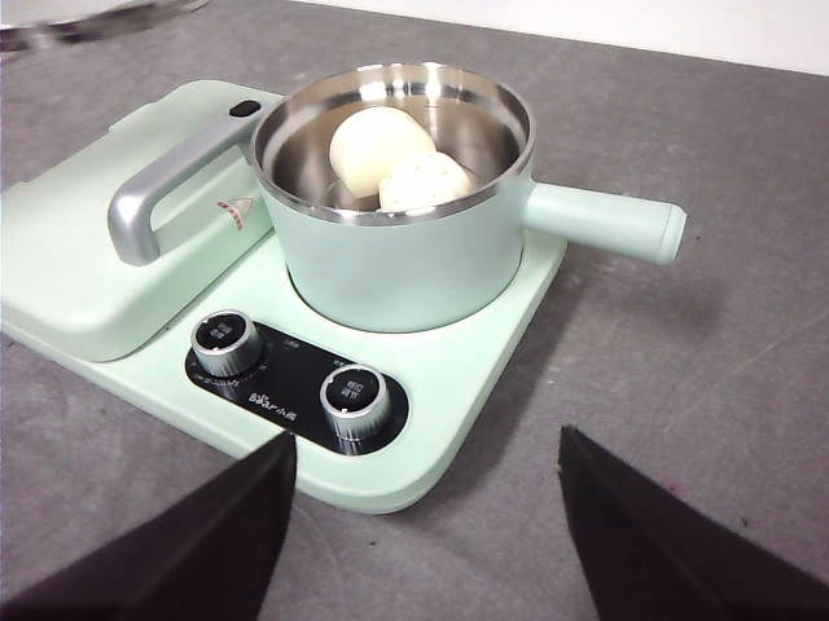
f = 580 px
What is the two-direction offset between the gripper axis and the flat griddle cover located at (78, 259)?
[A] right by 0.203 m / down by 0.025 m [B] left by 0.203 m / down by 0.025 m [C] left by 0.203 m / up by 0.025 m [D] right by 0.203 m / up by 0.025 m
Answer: [B] left by 0.203 m / down by 0.025 m
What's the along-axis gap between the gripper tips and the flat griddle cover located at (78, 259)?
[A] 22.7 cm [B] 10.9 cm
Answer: [A] 22.7 cm
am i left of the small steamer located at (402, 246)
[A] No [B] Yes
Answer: [A] No
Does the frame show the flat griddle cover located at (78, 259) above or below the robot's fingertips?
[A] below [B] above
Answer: [B] above
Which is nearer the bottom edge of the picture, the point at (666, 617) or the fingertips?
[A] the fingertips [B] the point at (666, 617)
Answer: [B] the point at (666, 617)
